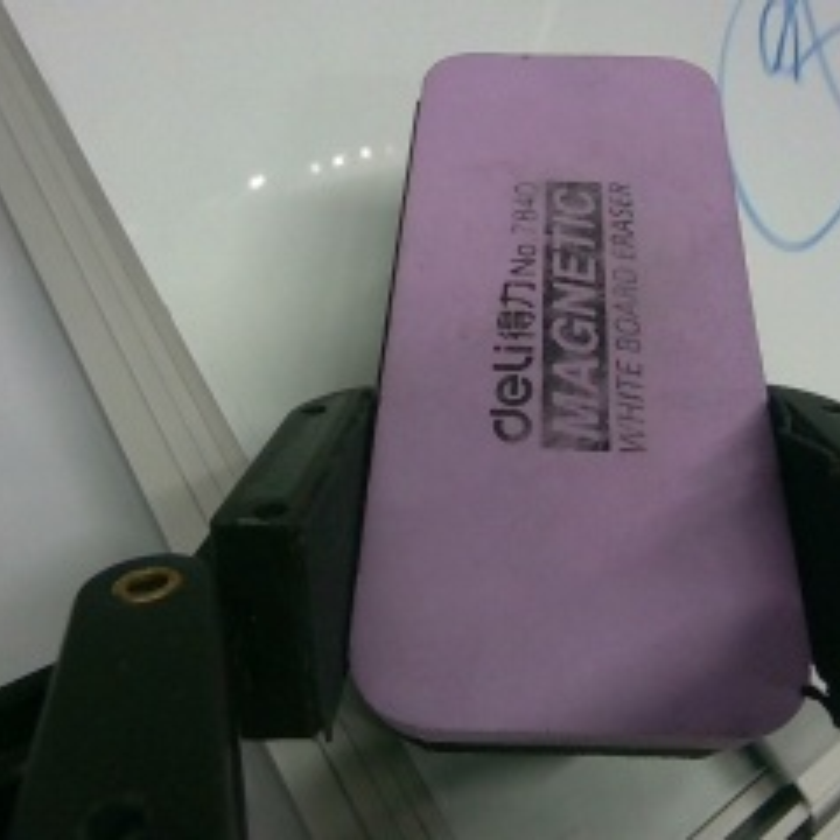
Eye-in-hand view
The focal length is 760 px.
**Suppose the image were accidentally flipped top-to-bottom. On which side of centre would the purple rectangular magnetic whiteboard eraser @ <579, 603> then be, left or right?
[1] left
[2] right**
2

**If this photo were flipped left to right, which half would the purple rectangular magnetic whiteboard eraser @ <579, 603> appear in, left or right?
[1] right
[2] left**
2

